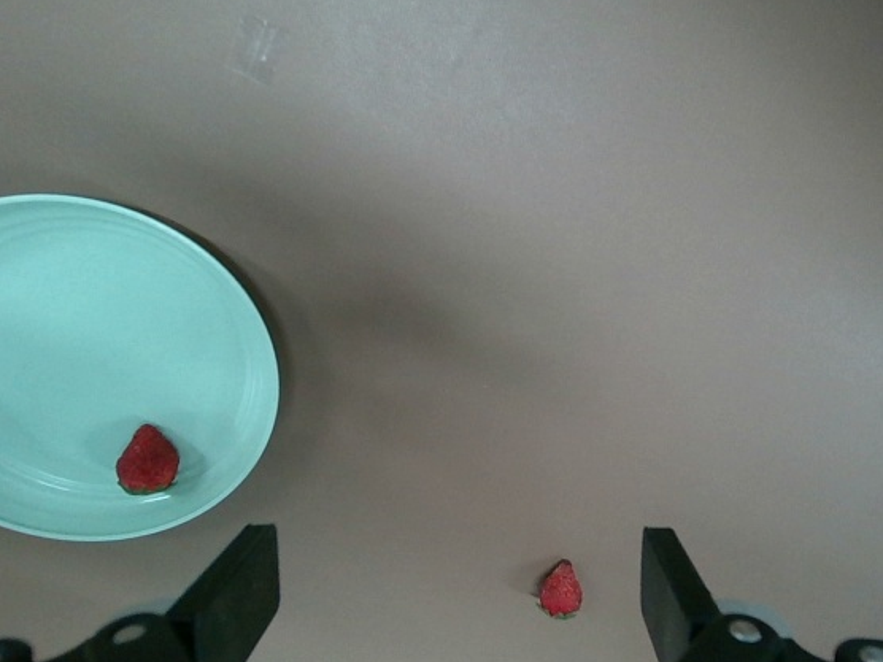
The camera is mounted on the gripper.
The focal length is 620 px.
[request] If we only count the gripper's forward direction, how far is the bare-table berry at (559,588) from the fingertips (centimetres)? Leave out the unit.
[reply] 25.2
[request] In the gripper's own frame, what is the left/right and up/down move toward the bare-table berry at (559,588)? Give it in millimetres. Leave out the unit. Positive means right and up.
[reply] +51, -157
